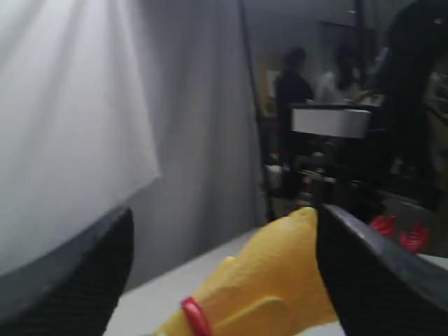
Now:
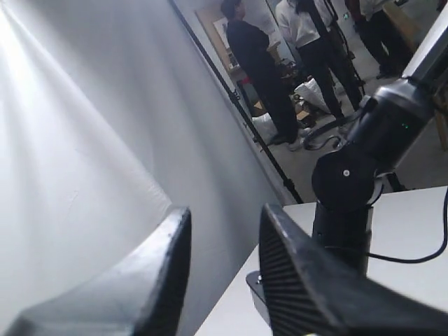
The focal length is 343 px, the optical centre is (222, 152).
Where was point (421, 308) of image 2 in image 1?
on the gripper
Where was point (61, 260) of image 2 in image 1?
[47, 177]
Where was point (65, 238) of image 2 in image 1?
[60, 160]
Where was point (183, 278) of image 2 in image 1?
on the gripper
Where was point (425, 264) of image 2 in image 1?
hidden
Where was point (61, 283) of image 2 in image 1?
[36, 196]
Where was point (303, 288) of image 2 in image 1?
on the gripper
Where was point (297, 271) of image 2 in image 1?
on the gripper
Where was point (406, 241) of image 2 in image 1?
hidden
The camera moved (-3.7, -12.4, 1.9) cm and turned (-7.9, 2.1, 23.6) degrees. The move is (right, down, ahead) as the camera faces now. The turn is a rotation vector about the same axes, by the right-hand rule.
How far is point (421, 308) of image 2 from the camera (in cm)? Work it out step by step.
Same point in image 1: it moves with the camera, so can't triangulate
Depth by eye ≈ 5.8 cm
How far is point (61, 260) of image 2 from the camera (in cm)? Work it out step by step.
Same point in image 1: (47, 177)
Lens distortion: small
Without the rotation = (47, 177) rotated by (7.9, -2.1, -23.6) degrees = (49, 202)
Shift in y = 202 - 260 = -58 px
Pixels from centre = 202 - 152 = 50 px
Depth = (focal length × move down - pixels from centre × move ahead) / shift = (343 × (-12.4) - 50 × 1.9) / (-58) = (-4253.2 - 95) / (-58) = -4348.2 / (-58) = 75.0 cm
